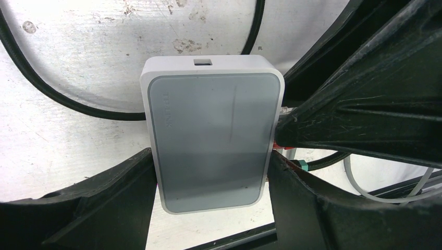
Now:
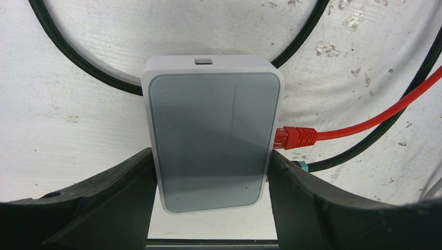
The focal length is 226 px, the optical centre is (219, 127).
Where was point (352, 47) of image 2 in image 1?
[210, 36]
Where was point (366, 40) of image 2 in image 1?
[221, 27]
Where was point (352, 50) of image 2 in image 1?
[212, 39]
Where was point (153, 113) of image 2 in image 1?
moved
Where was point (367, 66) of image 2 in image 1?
[235, 50]
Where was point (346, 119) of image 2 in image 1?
hidden
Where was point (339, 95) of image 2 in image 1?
hidden
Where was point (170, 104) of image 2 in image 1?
moved
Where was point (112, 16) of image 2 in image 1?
out of view
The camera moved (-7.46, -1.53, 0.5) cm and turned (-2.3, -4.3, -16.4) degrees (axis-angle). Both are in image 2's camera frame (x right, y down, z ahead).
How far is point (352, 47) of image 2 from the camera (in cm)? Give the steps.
Match in image 1: (210, 36)
Lens distortion: small
Without the rotation = (210, 36) rotated by (2.3, 4.3, 16.4) degrees = (255, 29)
Shift in x = 255 - 352 = -97 px
Pixels from centre = 255 - 219 = 36 px
Depth = (focal length × move right - pixels from centre × move ahead) / shift = (226 × (-7.46) - 36 × 0.5) / (-97) = (-1685.96 - 18) / (-97) = -1703.96 / (-97) = 17.6 cm
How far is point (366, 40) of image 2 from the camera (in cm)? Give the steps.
Match in image 1: (221, 27)
Lens distortion: small
Without the rotation = (221, 27) rotated by (2.3, 4.3, 16.4) degrees = (268, 22)
Shift in x = 268 - 366 = -98 px
Pixels from centre = 268 - 219 = 49 px
Depth = (focal length × move right - pixels from centre × move ahead) / shift = (226 × (-7.46) - 49 × 0.5) / (-98) = (-1685.96 - 24.5) / (-98) = -1710.46 / (-98) = 17.5 cm
